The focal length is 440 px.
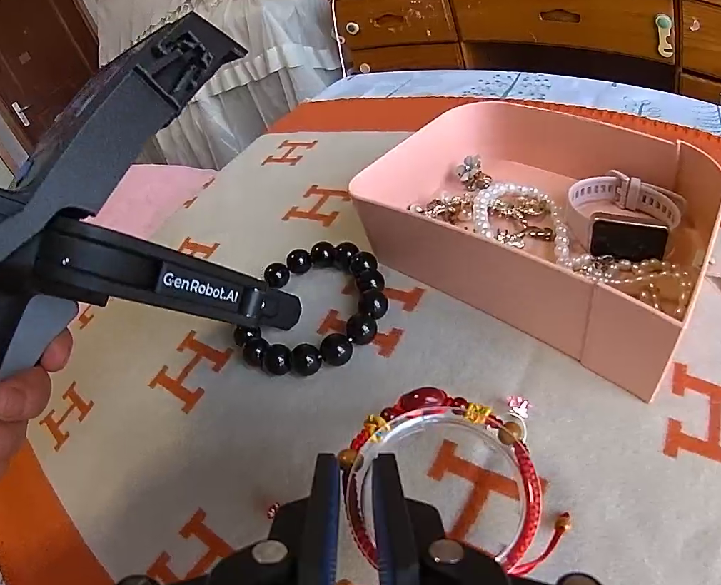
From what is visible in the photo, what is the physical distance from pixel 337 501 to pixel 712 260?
226 mm

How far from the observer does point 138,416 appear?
22.4 cm

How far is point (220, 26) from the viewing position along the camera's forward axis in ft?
3.704

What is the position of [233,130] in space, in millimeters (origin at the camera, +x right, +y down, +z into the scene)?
(-454, -598, 1467)

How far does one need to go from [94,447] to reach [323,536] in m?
0.213

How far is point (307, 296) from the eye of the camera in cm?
24.9

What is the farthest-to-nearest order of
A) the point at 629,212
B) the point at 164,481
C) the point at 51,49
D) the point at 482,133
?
the point at 51,49 > the point at 482,133 > the point at 629,212 > the point at 164,481

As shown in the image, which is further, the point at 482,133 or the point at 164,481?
the point at 482,133

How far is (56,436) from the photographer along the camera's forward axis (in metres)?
0.237

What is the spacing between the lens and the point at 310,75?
3.811 feet

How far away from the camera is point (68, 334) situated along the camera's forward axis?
141 millimetres

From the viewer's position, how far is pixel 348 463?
0.395ft

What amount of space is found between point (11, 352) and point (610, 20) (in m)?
0.995

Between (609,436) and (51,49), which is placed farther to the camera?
(51,49)

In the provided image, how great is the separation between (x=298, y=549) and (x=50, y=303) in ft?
0.379

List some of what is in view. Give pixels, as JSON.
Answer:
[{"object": "clear bangle", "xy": [442, 489]}]

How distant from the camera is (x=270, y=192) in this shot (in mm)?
353

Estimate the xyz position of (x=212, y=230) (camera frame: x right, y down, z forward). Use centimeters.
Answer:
(-12.0, -5.3, 34.2)
